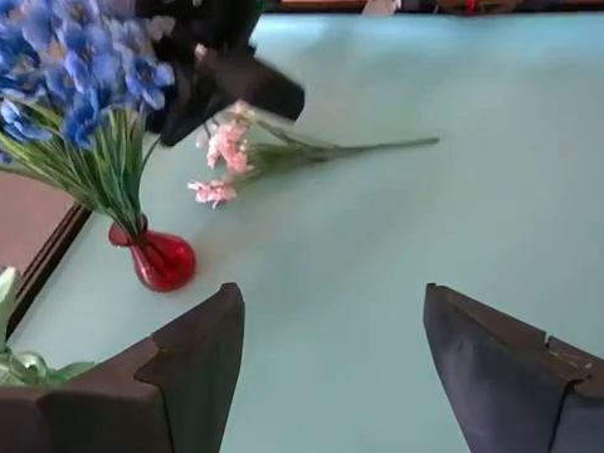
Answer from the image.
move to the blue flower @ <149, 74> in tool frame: left by 0.107 m, then up by 0.060 m, then forward by 0.182 m
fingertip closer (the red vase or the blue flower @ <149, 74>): the blue flower
